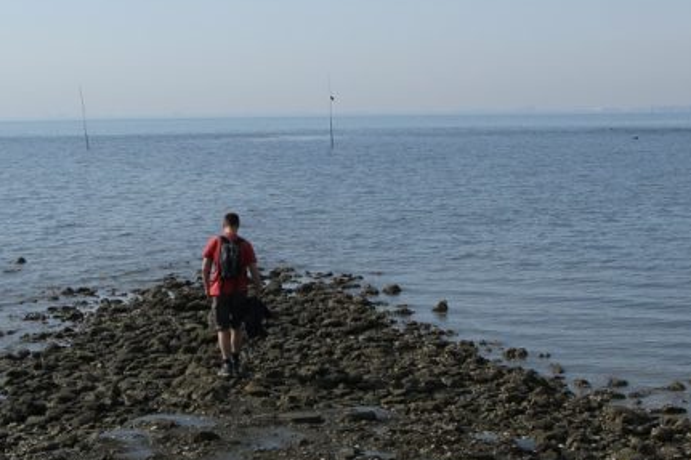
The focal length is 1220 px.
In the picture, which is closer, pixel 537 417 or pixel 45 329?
pixel 537 417

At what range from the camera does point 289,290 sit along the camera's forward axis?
3067cm

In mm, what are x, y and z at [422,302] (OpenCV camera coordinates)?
(1835, 1754, 29695)

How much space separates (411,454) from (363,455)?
2.02 feet

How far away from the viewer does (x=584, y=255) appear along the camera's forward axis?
38478 mm

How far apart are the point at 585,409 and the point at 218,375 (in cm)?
590

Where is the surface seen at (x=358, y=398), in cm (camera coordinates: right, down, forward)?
(19, 260, 1882)

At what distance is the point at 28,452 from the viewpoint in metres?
16.0

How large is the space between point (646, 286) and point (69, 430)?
18.6 m

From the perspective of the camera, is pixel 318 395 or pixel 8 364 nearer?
pixel 318 395

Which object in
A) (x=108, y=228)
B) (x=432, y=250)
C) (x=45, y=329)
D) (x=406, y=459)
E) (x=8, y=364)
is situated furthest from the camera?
(x=108, y=228)

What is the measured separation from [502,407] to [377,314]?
8525 millimetres

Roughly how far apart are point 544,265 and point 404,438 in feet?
67.7

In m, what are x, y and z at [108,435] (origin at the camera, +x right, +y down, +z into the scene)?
(-3.35, 2.91, 16.92)

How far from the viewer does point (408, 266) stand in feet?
122

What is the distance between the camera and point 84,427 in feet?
57.1

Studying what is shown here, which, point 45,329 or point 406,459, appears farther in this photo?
point 45,329

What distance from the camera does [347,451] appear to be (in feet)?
51.4

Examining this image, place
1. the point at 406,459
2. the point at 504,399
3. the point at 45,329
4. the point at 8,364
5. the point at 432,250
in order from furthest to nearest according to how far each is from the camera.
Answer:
the point at 432,250
the point at 45,329
the point at 8,364
the point at 504,399
the point at 406,459

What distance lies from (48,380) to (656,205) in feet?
143

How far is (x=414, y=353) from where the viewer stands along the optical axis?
2215cm

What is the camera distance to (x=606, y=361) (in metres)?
22.3

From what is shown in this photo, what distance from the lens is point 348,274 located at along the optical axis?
114 ft
